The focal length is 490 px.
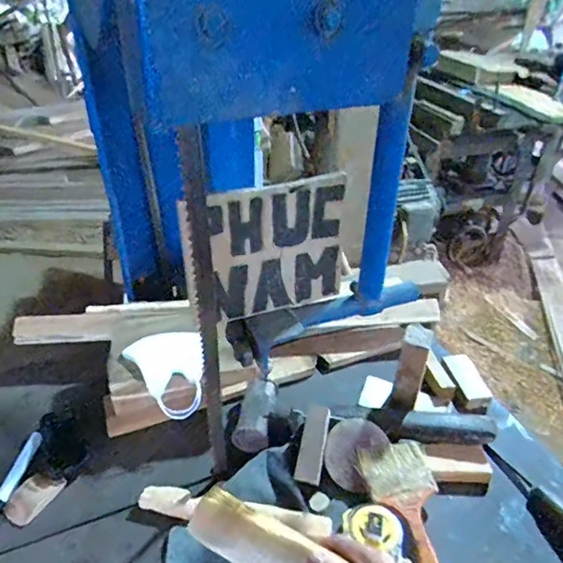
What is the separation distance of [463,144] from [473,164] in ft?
0.583

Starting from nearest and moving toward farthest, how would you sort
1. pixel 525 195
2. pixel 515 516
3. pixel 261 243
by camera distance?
pixel 261 243 < pixel 515 516 < pixel 525 195

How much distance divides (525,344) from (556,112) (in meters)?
0.896

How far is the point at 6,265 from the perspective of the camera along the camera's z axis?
2.302m

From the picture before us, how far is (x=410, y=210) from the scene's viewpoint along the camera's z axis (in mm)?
1661

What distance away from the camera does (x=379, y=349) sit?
80.6 centimetres

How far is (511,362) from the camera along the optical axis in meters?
1.920

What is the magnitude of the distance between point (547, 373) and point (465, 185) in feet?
2.994

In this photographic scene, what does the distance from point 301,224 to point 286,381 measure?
1.114ft

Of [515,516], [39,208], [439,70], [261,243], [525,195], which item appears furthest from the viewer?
[39,208]

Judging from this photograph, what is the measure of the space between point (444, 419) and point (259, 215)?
1.316ft

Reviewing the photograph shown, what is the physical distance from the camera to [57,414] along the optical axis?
691mm

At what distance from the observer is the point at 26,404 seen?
0.716 m

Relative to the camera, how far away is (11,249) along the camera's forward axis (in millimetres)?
2325

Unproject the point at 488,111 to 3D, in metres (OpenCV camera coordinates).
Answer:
(0.708, -0.583, 1.665)

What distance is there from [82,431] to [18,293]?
1.890 m

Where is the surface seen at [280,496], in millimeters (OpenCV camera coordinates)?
(-1, 275, 622)

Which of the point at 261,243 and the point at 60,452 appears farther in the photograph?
the point at 60,452

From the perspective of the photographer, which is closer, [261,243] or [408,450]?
[261,243]

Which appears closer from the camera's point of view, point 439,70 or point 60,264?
point 439,70

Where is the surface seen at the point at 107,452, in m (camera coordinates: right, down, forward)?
(-0.236, 0.232, 0.658)

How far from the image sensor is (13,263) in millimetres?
2320

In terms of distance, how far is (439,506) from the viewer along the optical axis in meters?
0.600
